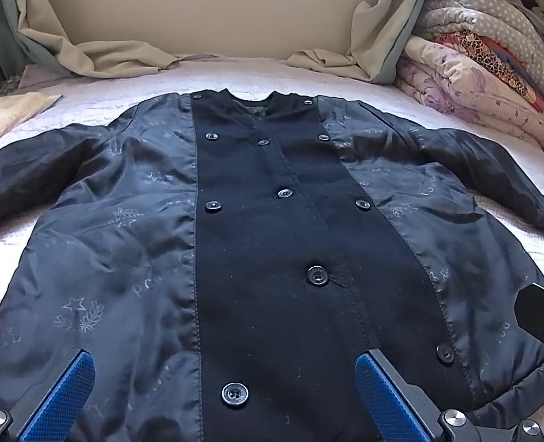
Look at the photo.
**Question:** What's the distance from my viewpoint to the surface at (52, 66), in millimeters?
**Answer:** 740 millimeters or so.

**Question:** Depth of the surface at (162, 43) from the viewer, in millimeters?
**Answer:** 893 millimeters or so.

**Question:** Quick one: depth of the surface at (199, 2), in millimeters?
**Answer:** About 829 millimeters from the camera.

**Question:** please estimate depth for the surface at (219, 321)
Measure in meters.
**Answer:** I'd estimate 0.170 meters.

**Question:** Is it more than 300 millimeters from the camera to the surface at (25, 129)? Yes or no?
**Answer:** Yes

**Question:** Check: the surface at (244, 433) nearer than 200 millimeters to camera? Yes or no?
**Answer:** Yes

